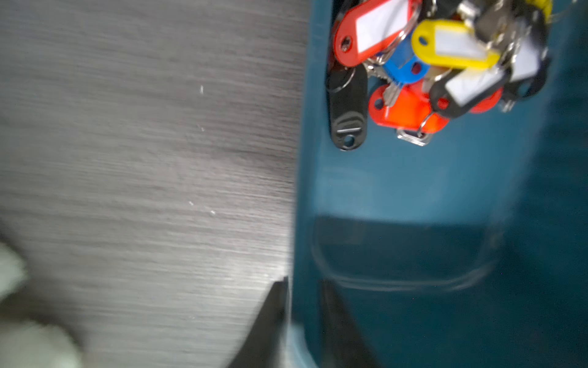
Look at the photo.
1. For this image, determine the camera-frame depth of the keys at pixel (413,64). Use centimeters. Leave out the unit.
10.3
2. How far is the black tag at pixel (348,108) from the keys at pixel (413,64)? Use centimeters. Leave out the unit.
3.7
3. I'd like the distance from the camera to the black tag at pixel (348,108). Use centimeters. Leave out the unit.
10.9
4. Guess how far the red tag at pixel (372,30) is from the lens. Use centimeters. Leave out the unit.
9.4
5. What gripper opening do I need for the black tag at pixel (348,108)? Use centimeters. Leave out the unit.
2.1
